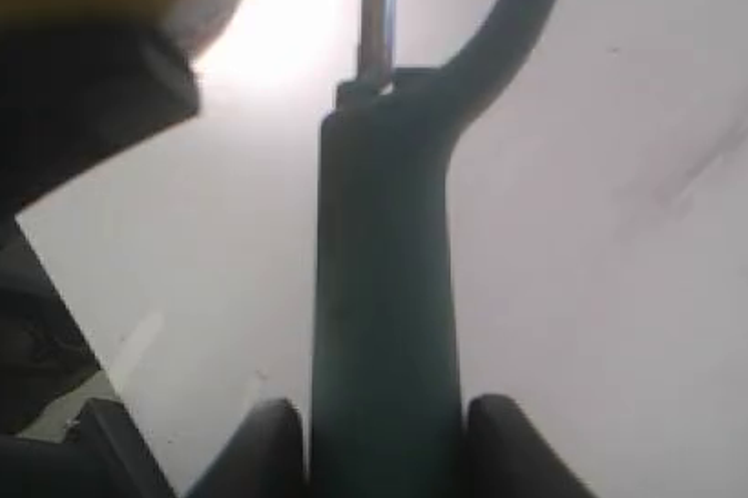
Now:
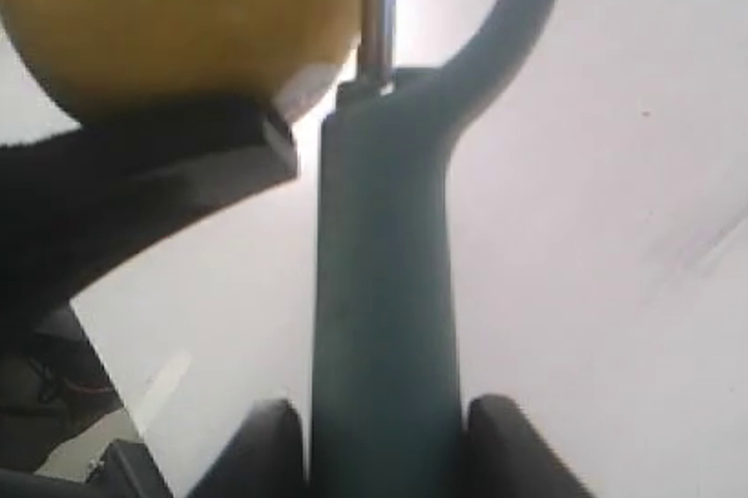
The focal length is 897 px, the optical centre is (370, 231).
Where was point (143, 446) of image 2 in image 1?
[120, 404]
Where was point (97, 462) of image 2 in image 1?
[72, 421]
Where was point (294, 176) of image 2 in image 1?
[194, 112]
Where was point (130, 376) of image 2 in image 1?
[105, 335]
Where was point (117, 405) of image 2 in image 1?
[96, 364]
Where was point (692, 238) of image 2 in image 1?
[664, 178]
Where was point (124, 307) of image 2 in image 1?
[99, 265]
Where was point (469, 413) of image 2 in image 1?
on the gripper
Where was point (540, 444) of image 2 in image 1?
on the gripper
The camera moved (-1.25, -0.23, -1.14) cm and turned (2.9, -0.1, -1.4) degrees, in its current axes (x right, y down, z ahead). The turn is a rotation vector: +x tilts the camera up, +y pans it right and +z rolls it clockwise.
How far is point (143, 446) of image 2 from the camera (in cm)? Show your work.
Match in image 1: (120, 404)
Lens distortion: small
Corrected for the turn = (120, 404) rotated by (-2.9, 0.1, 1.4) degrees = (114, 445)
Disparity in x = 114 - 143 = -29 px
Pixels from centre = 114 - 370 = -256 px
Depth = (focal length × move right - pixels from centre × move ahead) / disparity = (897 × (-1.25) - (-256) × (-1.14)) / (-29) = (-1121.25 - 291.84) / (-29) = -1413.09 / (-29) = 48.7 cm
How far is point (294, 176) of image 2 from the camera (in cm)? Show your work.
Match in image 1: (194, 112)
Lens distortion: small
Corrected for the turn = (194, 112) rotated by (-2.9, 0.1, 1.4) degrees = (199, 154)
Disparity in x = 199 - 294 = -95 px
Pixels from centre = 199 - 370 = -171 px
Depth = (focal length × move right - pixels from centre × move ahead) / disparity = (897 × (-1.25) - (-171) × (-1.14)) / (-95) = (-1121.25 - 194.94) / (-95) = -1316.19 / (-95) = 13.9 cm
